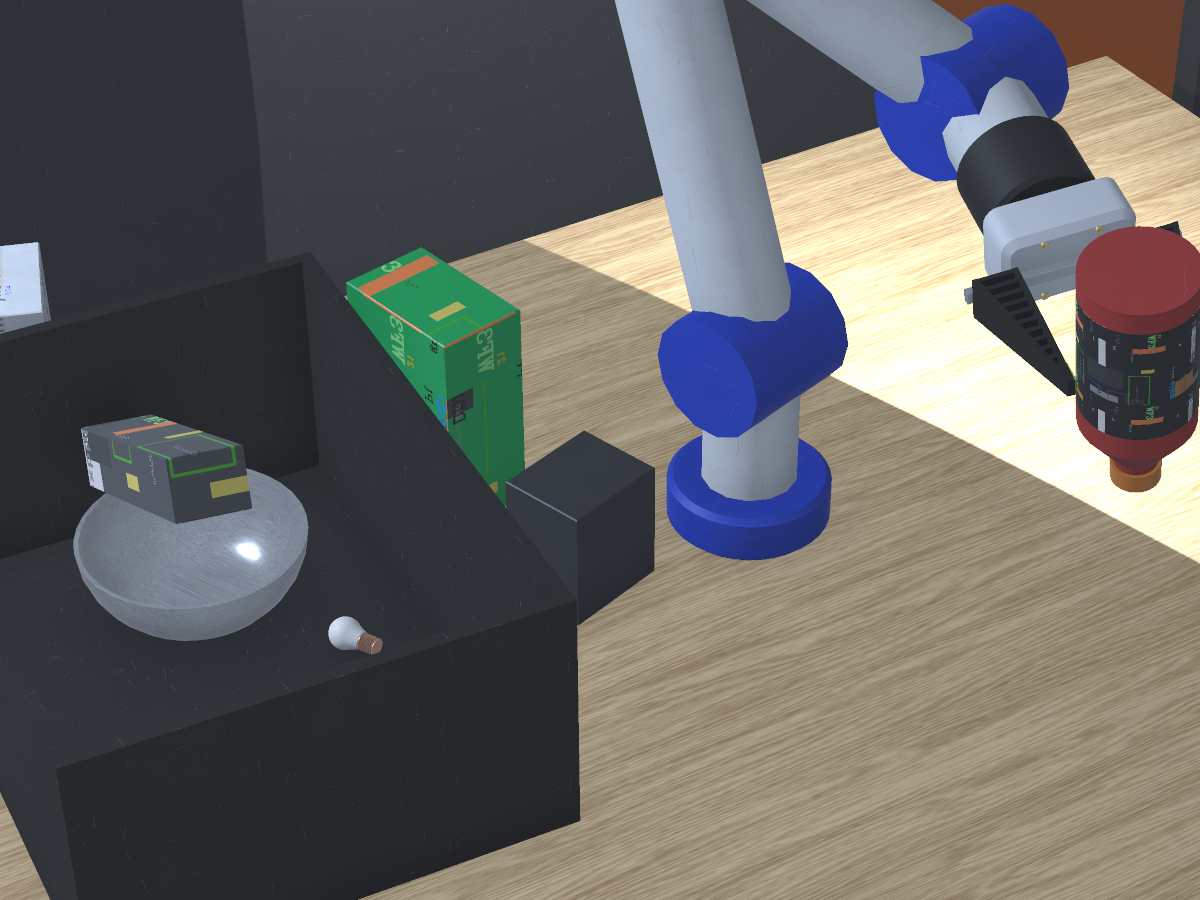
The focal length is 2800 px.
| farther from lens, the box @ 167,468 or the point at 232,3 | The point at 232,3 |
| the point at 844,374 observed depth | 2.02 m |
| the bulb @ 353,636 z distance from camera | 1.76 m |
